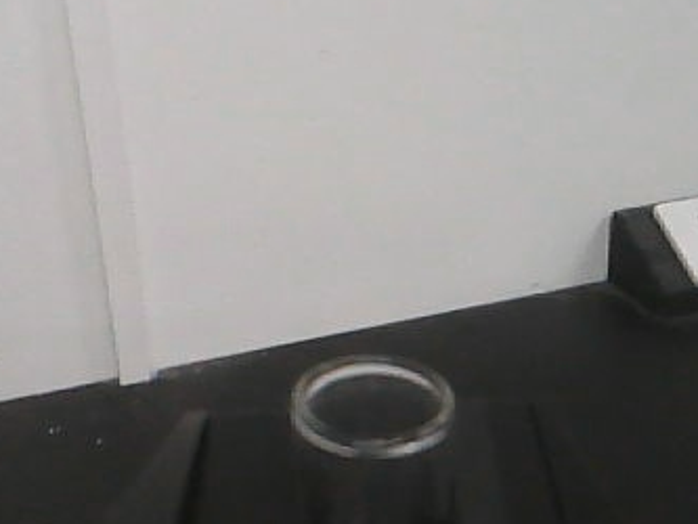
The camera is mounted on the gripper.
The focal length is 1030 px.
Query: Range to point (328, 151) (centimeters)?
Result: Seen from the camera, point (328, 151) lies at a depth of 80.8 centimeters.
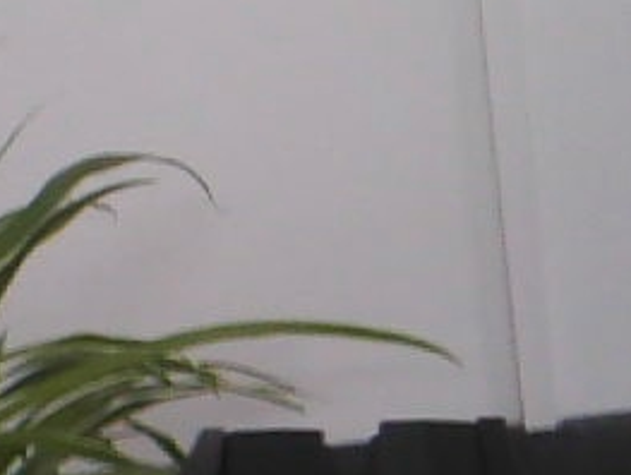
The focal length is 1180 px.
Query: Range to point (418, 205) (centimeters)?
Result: Seen from the camera, point (418, 205) lies at a depth of 83.7 centimeters.
